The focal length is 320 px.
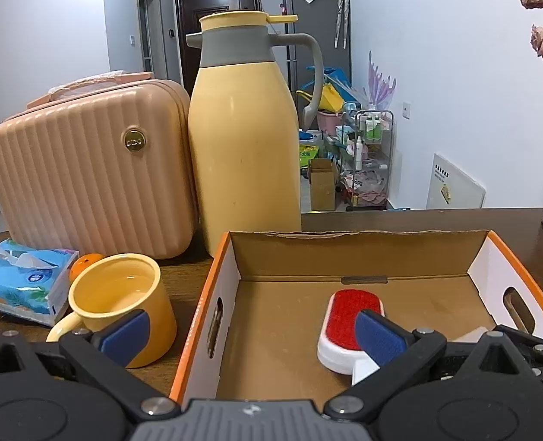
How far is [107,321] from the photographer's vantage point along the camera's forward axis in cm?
23.7

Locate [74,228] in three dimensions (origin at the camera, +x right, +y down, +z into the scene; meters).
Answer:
(-0.265, 0.008, 0.376)

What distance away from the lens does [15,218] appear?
0.359m

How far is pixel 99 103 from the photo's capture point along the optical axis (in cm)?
30.8

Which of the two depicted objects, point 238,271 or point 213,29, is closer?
point 213,29

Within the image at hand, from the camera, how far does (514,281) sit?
0.273 metres

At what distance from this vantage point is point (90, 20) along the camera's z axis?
74.27 inches

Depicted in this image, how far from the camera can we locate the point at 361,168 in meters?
2.012

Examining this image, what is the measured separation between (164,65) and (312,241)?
385.9cm

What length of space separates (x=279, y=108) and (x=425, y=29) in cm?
140.5

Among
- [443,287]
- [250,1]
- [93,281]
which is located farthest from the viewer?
[250,1]

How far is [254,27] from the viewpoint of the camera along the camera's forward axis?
314 mm

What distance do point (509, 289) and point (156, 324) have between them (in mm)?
371

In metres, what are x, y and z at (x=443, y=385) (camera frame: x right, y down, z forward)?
(0.041, 0.038, 0.060)

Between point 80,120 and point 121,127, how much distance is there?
2.13 inches

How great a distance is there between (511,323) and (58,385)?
1.235 ft

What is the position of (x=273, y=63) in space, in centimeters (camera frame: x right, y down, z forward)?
(0.4, -18.4, 34.6)

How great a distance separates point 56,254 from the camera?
1.131 ft

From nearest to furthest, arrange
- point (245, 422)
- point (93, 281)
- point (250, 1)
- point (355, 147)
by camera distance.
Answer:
point (245, 422)
point (93, 281)
point (355, 147)
point (250, 1)

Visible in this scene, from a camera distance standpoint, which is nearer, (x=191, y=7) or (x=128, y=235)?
(x=128, y=235)

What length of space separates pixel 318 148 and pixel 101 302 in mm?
2489

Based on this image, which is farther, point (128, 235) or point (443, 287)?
point (128, 235)

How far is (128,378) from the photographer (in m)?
0.065
